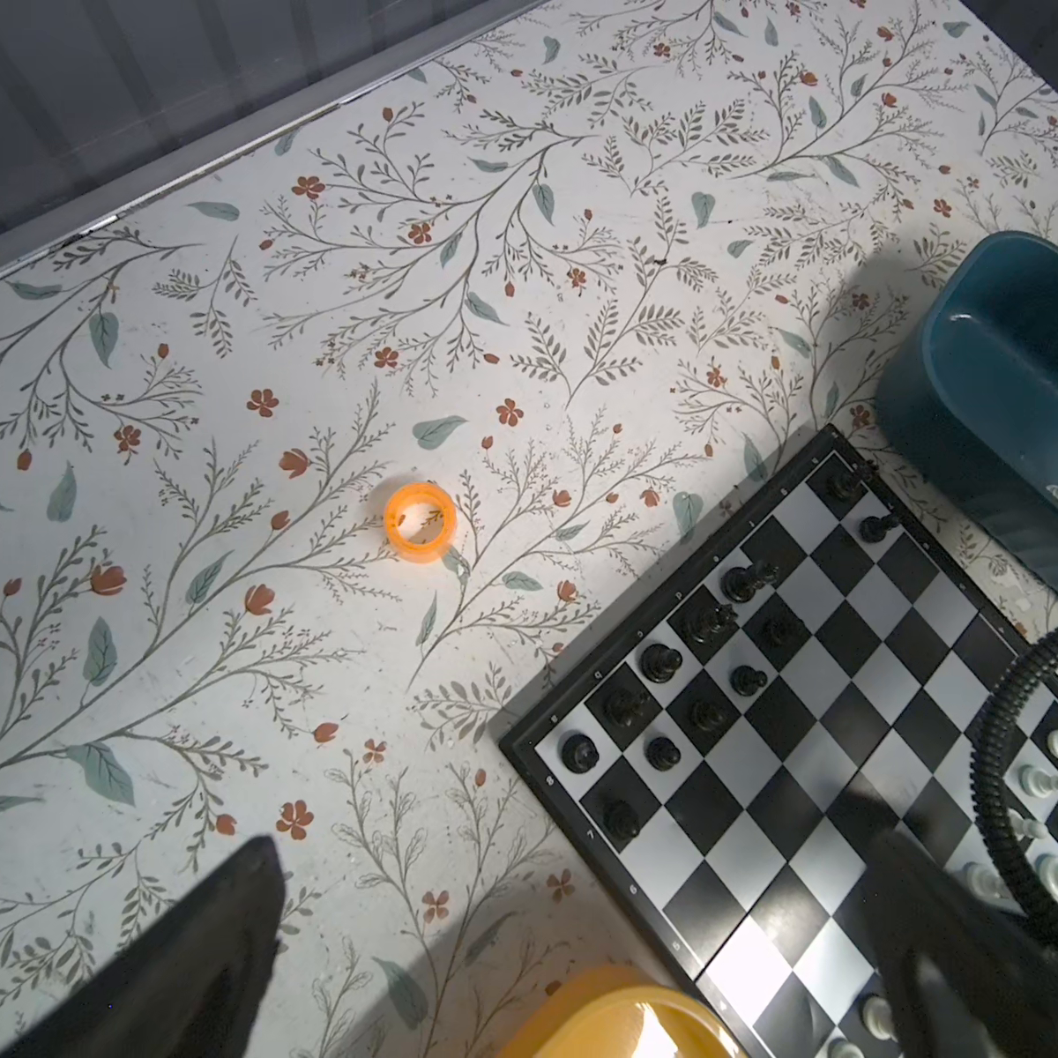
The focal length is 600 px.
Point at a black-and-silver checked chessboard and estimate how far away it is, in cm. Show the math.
Position in the image: (833, 758)
Endpoints: (652, 938), (997, 609)
Span in pixels = √((997 - 652)² + (938 - 609)²) = 477 px
Actual span ≈ 27.7 cm
Distance = focal length · actual span / span in pixels = 600 · 27.7 / 477 = 34.8 cm
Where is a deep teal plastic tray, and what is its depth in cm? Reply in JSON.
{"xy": [1033, 387], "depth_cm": 44.3}
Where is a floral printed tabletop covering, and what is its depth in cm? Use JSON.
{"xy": [87, 644], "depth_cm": 29.6}
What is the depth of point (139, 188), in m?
0.37
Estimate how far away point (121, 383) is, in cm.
33.3
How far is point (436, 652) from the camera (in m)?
0.32
